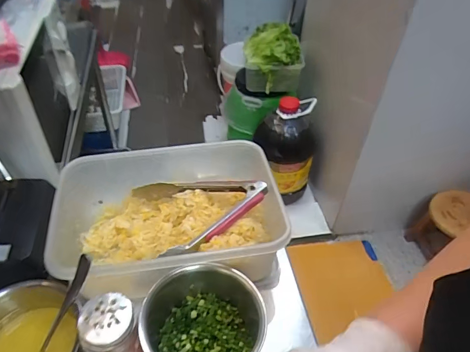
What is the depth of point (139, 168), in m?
0.487
